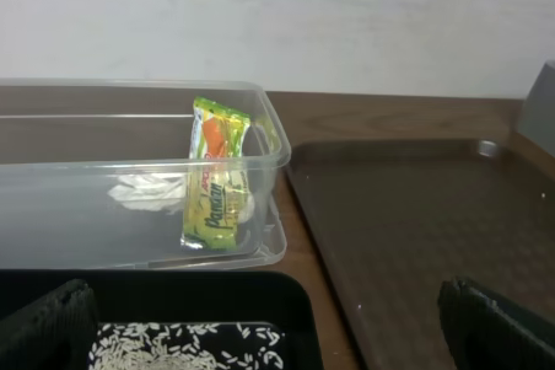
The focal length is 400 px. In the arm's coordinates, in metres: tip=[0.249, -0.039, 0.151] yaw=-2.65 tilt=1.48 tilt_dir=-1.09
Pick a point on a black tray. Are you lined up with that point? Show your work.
Black tray: at (177, 287)
Where the gripper would land, going straight down: below the picture
Error right in the picture ~ -0.042 m
Error up in the picture ~ 0.111 m
Picture right, in the arm's axes = (cos(yaw), sin(yaw)) = (cos(-2.65), sin(-2.65)) = (-0.882, -0.472)
Picture up, in the arm's axes = (-sin(yaw), cos(yaw)) = (0.472, -0.882)
Move = error right * picture right + error up * picture up = -0.042 * (-0.882, -0.472) + 0.111 * (0.472, -0.882) = (0.089, -0.078) m
New position = tip + move = (0.249, -0.039) + (0.089, -0.078) = (0.338, -0.117) m
Length of the move = sqrt(0.089**2 + (-0.078)**2) = 0.118 m
Lined up (within 0.02 m)? 0.118 >= 0.02, so no
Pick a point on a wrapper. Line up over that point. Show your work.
Wrapper: at (211, 176)
Where the gripper would land, going straight down: below the picture
Error right in the picture ~ -0.027 m
Error up in the picture ~ 0.159 m
Picture right, in the arm's axes = (cos(yaw), sin(yaw)) = (cos(-2.65), sin(-2.65)) = (-0.882, -0.472)
Picture up, in the arm's axes = (-sin(yaw), cos(yaw)) = (0.472, -0.882)
Move = error right * picture right + error up * picture up = -0.027 * (-0.882, -0.472) + 0.159 * (0.472, -0.882) = (0.099, -0.127) m
New position = tip + move = (0.249, -0.039) + (0.099, -0.127) = (0.348, -0.166) m
Length of the move = sqrt(0.099**2 + (-0.127)**2) = 0.161 m
Already lined up (within 0.02 m)? 0.161 >= 0.02, so no
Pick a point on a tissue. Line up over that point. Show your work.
Tissue: at (146, 192)
Where the gripper would land, going straight down: below the picture
Error right in the picture ~ -0.069 m
Error up in the picture ~ 0.150 m
Picture right, in the arm's axes = (cos(yaw), sin(yaw)) = (cos(-2.65), sin(-2.65)) = (-0.882, -0.472)
Picture up, in the arm's axes = (-sin(yaw), cos(yaw)) = (0.472, -0.882)
Move = error right * picture right + error up * picture up = -0.069 * (-0.882, -0.472) + 0.150 * (0.472, -0.882) = (0.132, -0.100) m
New position = tip + move = (0.249, -0.039) + (0.132, -0.100) = (0.381, -0.139) m
Length of the move = sqrt(0.132**2 + (-0.100)**2) = 0.166 m
Already lined up (within 0.02 m)? 0.166 >= 0.02, so no
